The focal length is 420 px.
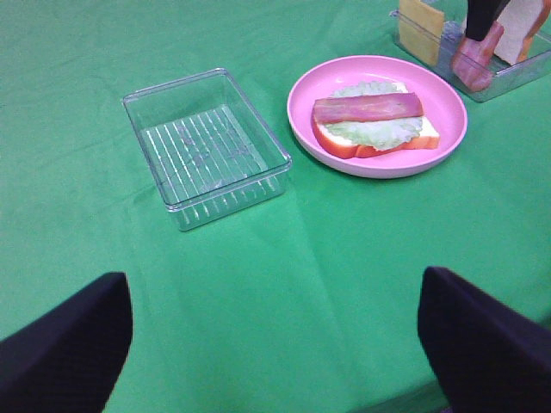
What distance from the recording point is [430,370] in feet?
1.121

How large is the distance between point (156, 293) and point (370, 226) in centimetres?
21.8

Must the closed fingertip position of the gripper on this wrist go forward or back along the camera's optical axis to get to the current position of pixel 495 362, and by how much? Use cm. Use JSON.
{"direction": "back", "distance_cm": 3.6}

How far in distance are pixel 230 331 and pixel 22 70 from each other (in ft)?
1.688

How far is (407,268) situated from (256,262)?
0.143 m

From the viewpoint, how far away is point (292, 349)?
354 millimetres

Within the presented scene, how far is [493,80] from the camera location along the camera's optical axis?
53.0 centimetres

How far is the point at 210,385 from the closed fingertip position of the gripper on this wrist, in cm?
25.4

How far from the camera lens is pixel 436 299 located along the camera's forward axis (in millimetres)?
110

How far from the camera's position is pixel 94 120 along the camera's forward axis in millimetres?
548

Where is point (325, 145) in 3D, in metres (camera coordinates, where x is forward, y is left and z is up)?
(0.494, -0.060, 0.049)

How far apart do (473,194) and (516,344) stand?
1.359ft

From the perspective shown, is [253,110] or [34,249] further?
[253,110]

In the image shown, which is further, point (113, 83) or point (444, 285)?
point (113, 83)

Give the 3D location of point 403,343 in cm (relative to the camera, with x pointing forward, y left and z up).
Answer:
(35.5, -10.7, -13.0)

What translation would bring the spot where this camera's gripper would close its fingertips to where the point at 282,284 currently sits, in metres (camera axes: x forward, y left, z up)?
(0.271, -0.008, -0.058)

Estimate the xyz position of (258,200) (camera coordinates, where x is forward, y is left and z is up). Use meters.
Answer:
(0.448, 0.016, -0.013)

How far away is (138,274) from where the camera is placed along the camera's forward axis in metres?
0.402

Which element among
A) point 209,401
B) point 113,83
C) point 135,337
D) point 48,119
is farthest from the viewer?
point 113,83

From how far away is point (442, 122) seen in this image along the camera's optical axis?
0.520 m

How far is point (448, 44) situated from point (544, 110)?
0.147 m

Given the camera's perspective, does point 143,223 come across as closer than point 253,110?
Yes

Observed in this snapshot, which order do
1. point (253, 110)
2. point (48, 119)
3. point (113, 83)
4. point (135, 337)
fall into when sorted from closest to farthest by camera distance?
point (135, 337)
point (253, 110)
point (48, 119)
point (113, 83)

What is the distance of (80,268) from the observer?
0.407m

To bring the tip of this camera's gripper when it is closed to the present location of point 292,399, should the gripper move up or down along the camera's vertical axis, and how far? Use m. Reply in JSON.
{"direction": "down", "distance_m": 0.131}

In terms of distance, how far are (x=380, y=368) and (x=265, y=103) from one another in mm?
354

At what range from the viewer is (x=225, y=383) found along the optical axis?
0.337 m
